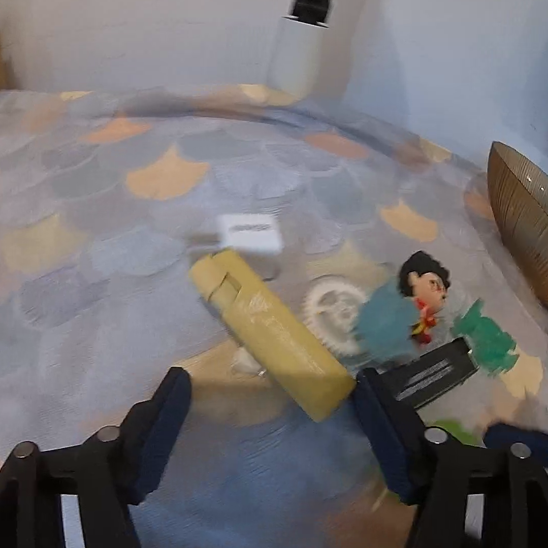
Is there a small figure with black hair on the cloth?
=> Yes, a little figure with black hair is lying among the other items.
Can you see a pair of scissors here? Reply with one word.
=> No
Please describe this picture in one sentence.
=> A black two-fingered gripper reaches over a scale-patterned cloth where a long yellow object, a white gear, a dark-haired figurine and other small items are lying.
What does the object located at (x=251, y=231) measure across (cm)?
=> 3.1 cm
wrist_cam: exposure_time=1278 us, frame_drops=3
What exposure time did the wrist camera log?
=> 1278 us
